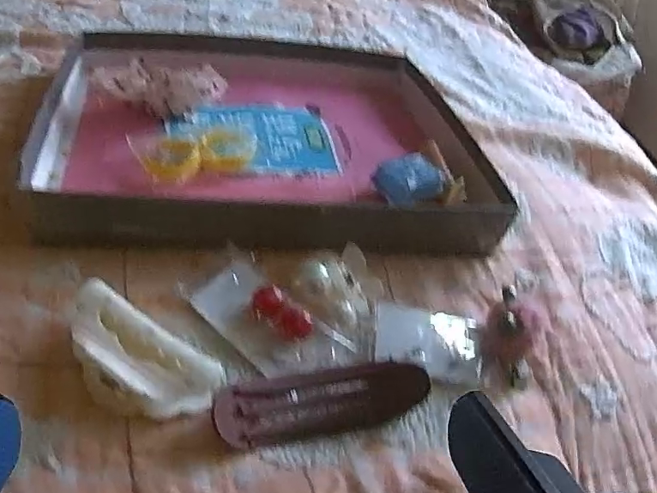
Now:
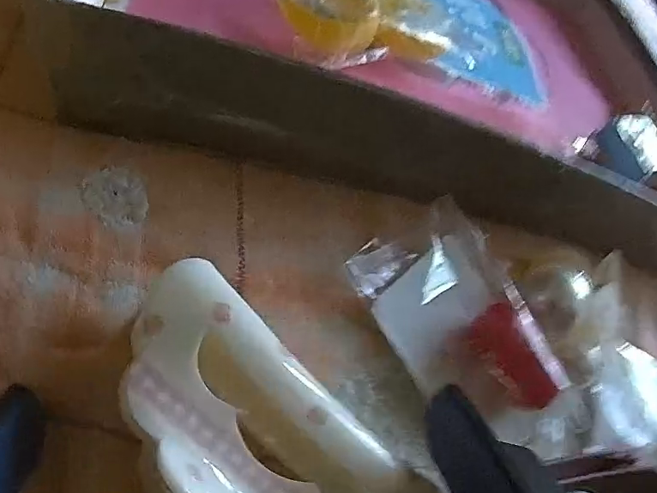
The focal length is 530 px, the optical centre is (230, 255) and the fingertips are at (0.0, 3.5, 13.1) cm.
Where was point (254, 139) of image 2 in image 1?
[131, 235]
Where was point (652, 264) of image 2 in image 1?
[433, 249]
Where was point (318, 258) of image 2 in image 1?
[166, 284]
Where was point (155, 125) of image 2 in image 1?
[81, 238]
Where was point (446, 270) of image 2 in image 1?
[234, 279]
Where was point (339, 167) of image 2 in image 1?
[172, 240]
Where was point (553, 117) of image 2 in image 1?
[346, 176]
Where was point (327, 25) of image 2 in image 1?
[167, 169]
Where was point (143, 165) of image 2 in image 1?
[77, 257]
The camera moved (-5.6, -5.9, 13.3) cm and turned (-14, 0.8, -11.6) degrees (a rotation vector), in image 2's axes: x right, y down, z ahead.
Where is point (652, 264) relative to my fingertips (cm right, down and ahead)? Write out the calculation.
Match in image 1: (433, 249)
Lens distortion: too large to triangulate
Depth ≈ 17.8 cm
Right of the camera ≈ 18.5 cm
Down from the camera ≈ 0.4 cm
From the fingertips = (right, down, depth) − fingertips = (18.5, 0.4, 17.8) − (0.0, 3.5, 13.1) = (18.5, -3.1, 4.7) cm
Is that point where the fingertips would close? no
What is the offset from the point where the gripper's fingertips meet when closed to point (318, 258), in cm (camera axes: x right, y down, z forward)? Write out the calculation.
Match in image 1: (166, 284)
Lens distortion: small
Without the rotation = (166, 284) rotated by (14, -0.8, 11.6) degrees = (166, 139)
Shift in x = 166 − 318 = -152 px
Pixels from centre = 166 − 230 = -64 px
Depth = (focal length × move right − pixels from centre × move ahead) ÷ shift = (530 × (-5.6) − (-64) × 13.3) ÷ (-152) = (-2968 − (-851.2)) ÷ (-152) = -2116.8 ÷ (-152) = 13.9 cm
Right of the camera = (x − centre x) × depth ÷ focal length = (318 − 230) × 13.9 ÷ 530 = 2.3 cm
Down from the camera = (y − centre y) × depth ÷ focal length = (258 − 255) × 13.9 ÷ 530 = 0.1 cm
From the fingertips = (right, down, depth) − fingertips = (2.3, 0.1, 13.9) − (0.0, 3.5, 13.1) = (2.3, -3.4, 0.8) cm
Is that point where the fingertips would close? no
